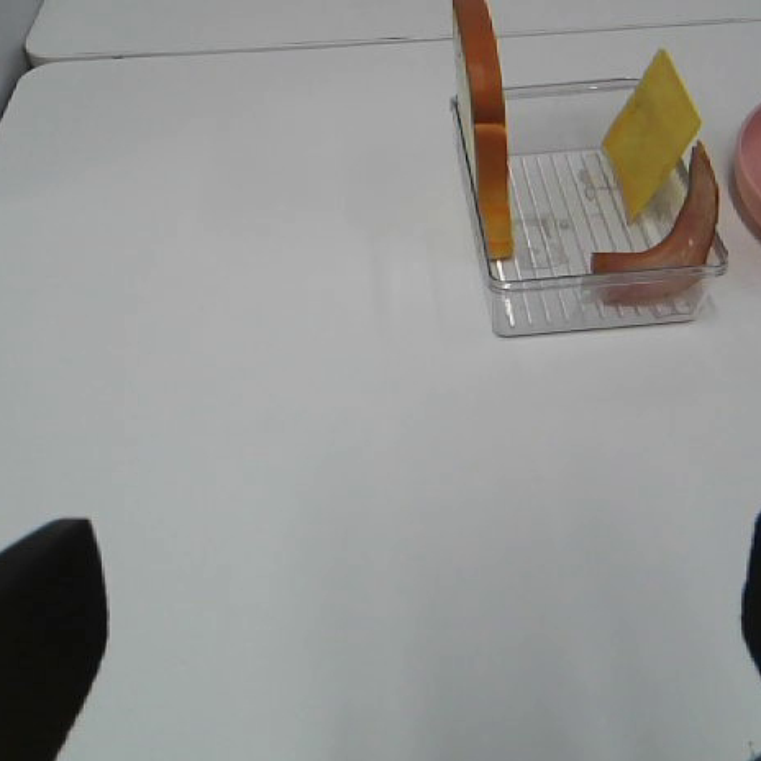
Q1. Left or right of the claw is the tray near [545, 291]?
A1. Right

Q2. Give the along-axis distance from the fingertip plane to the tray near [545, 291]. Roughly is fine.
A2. 13 inches

